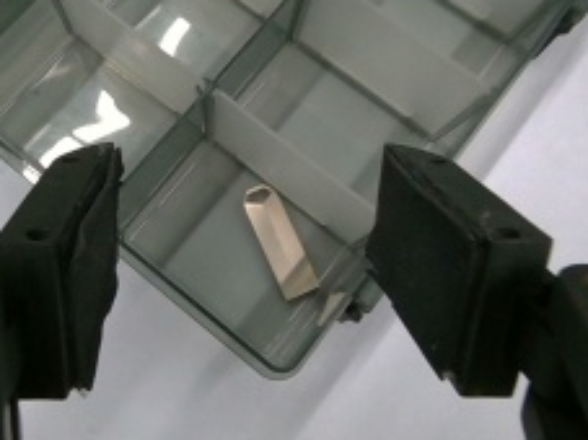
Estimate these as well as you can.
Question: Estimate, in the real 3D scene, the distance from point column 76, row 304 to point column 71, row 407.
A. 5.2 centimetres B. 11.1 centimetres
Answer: B

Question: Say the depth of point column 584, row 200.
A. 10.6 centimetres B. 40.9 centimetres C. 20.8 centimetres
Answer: C

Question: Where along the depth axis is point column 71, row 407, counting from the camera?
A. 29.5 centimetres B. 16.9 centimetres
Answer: B

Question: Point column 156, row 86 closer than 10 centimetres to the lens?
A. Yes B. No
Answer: B

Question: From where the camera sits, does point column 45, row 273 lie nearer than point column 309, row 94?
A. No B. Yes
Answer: B

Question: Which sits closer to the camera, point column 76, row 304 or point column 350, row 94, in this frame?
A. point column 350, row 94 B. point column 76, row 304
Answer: B

